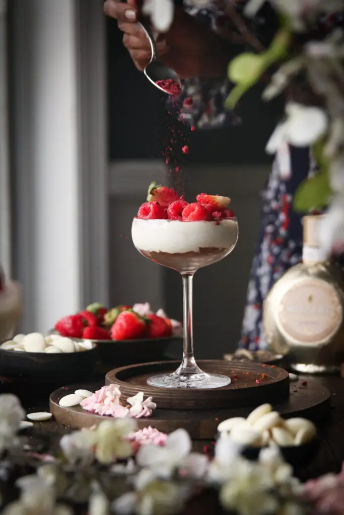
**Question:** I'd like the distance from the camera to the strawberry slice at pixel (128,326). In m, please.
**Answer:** 1.183

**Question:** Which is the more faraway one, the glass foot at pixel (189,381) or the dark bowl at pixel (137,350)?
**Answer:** dark bowl

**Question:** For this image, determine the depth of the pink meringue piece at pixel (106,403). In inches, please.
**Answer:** 37.0

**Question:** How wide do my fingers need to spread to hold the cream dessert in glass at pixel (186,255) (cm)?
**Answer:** 8.4

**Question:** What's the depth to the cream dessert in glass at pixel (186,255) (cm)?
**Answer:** 103.5

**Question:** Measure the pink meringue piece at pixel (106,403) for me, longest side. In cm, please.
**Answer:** 4.0

